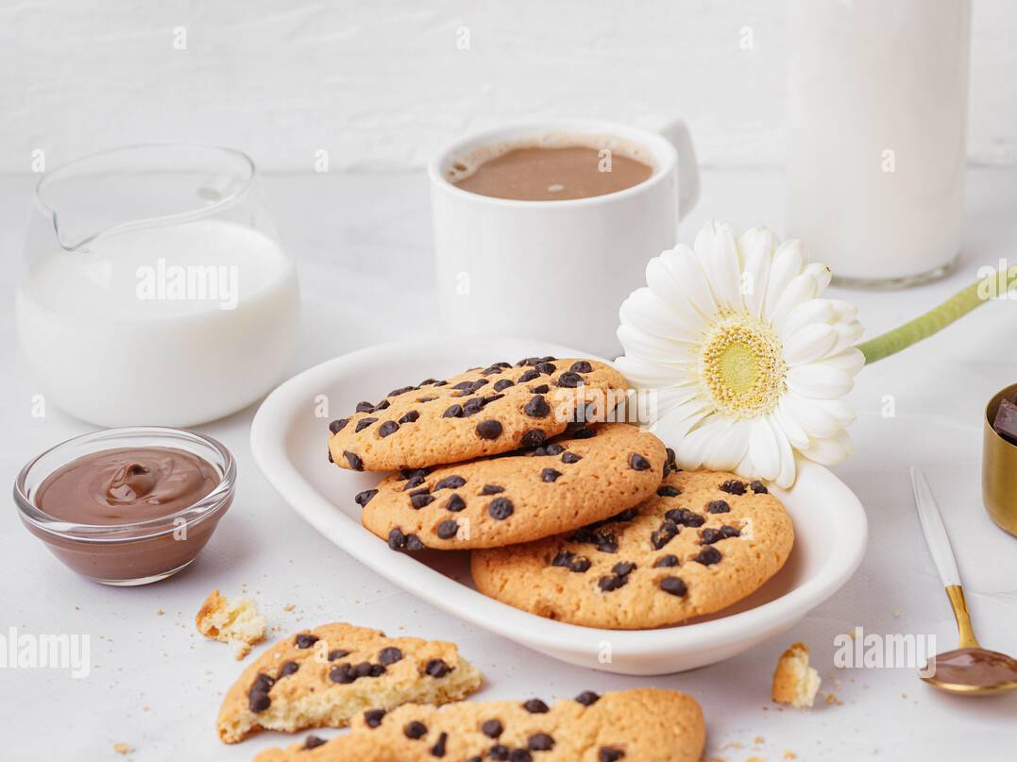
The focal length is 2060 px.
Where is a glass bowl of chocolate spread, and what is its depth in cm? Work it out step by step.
Location: (127, 500)
Endpoints: (18, 515), (234, 488)
Span in pixels = sqrt((234 - 18)**2 + (515 - 488)**2) = 218 px
Real span ~ 7.1 cm
Depth = focal length * real span / span in pixels = 2060 * 7.1 / 218 = 67.1 cm
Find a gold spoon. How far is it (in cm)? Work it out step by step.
Location: (971, 653)
Endpoints: (909, 469), (991, 695)
Span in pixels = sqrt((991 - 909)**2 + (695 - 469)**2) = 240 px
Real span ~ 7.1 cm
Depth = focal length * real span / span in pixels = 2060 * 7.1 / 240 = 60.9 cm
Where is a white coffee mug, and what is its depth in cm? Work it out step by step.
Location: (557, 240)
Endpoints: (439, 291), (697, 178)
Span in pixels = sqrt((697 - 439)**2 + (291 - 178)**2) = 282 px
Real span ~ 10.5 cm
Depth = focal length * real span / span in pixels = 2060 * 10.5 / 282 = 76.7 cm
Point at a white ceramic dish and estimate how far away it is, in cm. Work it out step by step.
Location: (448, 574)
Endpoints: (257, 426), (811, 608)
Span in pixels = sqrt((811 - 257)**2 + (608 - 426)**2) = 583 px
Real span ~ 18.1 cm
Depth = focal length * real span / span in pixels = 2060 * 18.1 / 583 = 64.0 cm
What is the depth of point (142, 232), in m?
0.764
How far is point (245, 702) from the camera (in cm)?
60.1
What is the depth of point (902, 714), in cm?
60.2
